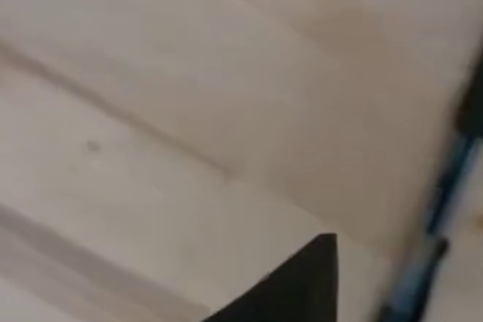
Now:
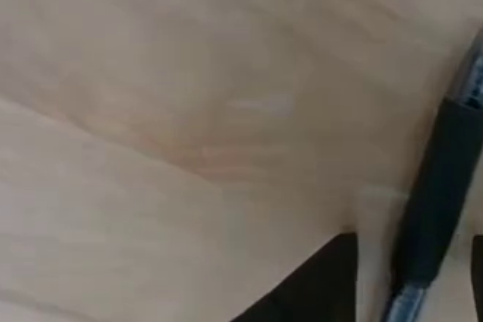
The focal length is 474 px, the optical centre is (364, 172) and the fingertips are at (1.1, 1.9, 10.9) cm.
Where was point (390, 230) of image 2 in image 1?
[454, 98]
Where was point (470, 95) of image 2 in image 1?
out of view
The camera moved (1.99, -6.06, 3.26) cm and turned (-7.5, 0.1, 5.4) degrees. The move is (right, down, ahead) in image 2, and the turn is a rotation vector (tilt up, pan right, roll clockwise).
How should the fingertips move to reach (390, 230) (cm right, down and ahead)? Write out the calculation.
In image 1: (454, 98)
Lens distortion: small
Corrected for the turn = (454, 98) rotated by (7.5, -0.1, -5.4) degrees = (445, 24)
Disparity in y = 24 − 230 = -206 px
Pixels from centre = 24 − 172 = -148 px
Depth = (focal length × move down − pixels from centre × move ahead) / disparity = (474 × (-6.06) − (-148) × 3.26) / (-206) = (-2872.44 − (-482.48)) / (-206) = -2389.96 / (-206) = 11.6 cm
Right of the camera = (x − centre x) × depth / focal length = (390 − 364) × 11.6 / 474 = 0.6 cm
Down from the camera = (y − centre y) × depth / focal length = (230 − 172) × 11.6 / 474 = 1.4 cm
From the fingertips = (right, down, depth) − fingertips = (0.6, 1.4, 11.6) − (1.1, 1.9, 10.9) = (-0.5, -0.5, 0.7) cm
Between the fingers? maybe
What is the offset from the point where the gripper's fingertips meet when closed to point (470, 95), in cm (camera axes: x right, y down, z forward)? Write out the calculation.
In image 1: out of view, so can't triangulate
Estimated depth ≈ 10.4 cm
Right of the camera = (x − centre x) × depth / focal length = (470 − 364) × 10.4 / 474 = 2.3 cm
Down from the camera = (y − centre y) × depth / focal length = (95 − 172) × 10.4 / 474 = -1.7 cm
From the fingertips = (right, down, depth) − fingertips = (2.3, -1.7, 10.4) − (1.1, 1.9, 10.9) = (1.2, -3.6, -0.5) cm
Between the fingers? no
